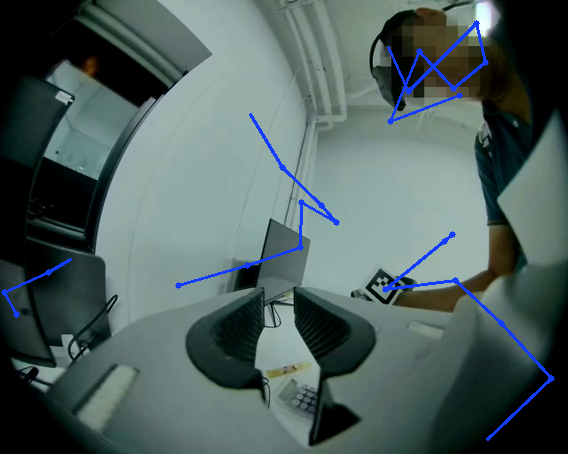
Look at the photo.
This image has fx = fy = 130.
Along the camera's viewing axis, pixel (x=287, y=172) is 112.8 cm out.
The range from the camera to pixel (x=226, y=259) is 61.8 cm.
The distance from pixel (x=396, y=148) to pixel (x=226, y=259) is 219.0 cm.
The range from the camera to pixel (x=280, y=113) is 86.4 cm.
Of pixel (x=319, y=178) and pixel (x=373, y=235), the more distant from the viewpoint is pixel (x=319, y=178).
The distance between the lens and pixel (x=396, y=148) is 127.9 cm.
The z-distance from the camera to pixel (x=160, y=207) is 32.3 cm.
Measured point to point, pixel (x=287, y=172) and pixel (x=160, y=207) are 99.6 cm apart.
